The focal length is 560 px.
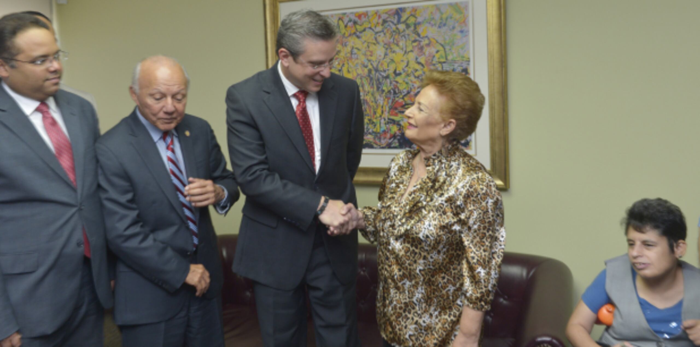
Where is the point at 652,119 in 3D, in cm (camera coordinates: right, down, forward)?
(166, -29, 309)

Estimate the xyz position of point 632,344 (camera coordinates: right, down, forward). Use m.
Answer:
(1.11, 0.67, 2.20)

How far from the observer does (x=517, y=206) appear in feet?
11.4

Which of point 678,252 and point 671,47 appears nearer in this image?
point 678,252

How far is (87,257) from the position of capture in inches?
92.8

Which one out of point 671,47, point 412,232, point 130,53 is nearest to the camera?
point 412,232

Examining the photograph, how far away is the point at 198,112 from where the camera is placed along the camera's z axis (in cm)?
443

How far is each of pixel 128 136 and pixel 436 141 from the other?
129 cm

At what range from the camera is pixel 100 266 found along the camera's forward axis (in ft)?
7.71

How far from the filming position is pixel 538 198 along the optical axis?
3422mm

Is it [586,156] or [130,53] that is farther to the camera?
[130,53]

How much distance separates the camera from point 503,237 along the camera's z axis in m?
2.01

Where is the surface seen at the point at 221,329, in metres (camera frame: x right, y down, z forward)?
(-0.60, 0.73, 2.64)

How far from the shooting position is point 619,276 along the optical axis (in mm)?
2273

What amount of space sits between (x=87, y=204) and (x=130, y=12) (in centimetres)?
273

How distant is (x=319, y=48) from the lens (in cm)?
230

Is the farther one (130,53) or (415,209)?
(130,53)

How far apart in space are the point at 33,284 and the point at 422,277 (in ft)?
4.95

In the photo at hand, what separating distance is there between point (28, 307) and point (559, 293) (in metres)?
2.45

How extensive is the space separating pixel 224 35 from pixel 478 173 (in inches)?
112

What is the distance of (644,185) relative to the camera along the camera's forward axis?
3158 millimetres

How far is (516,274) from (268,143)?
1790 mm

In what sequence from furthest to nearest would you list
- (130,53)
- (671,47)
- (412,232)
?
(130,53) > (671,47) > (412,232)
